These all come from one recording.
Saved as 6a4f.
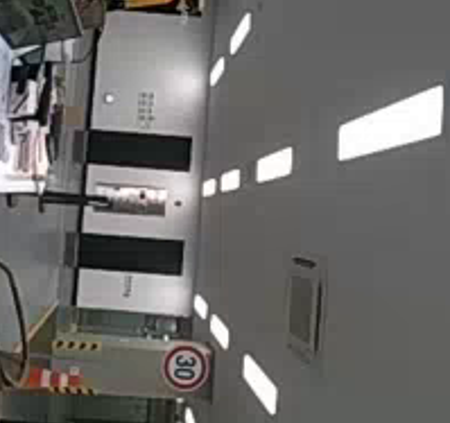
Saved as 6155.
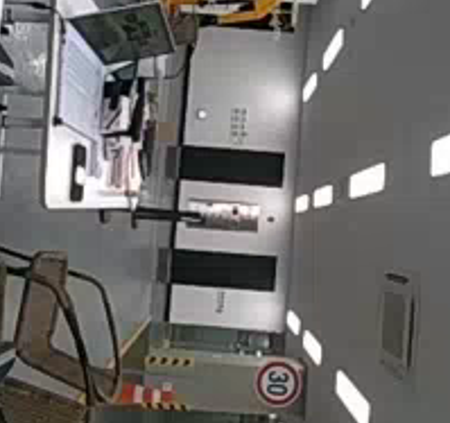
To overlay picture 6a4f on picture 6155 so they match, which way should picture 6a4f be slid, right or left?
right
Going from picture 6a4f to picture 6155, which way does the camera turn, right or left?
left
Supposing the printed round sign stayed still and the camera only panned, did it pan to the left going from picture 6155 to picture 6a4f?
no
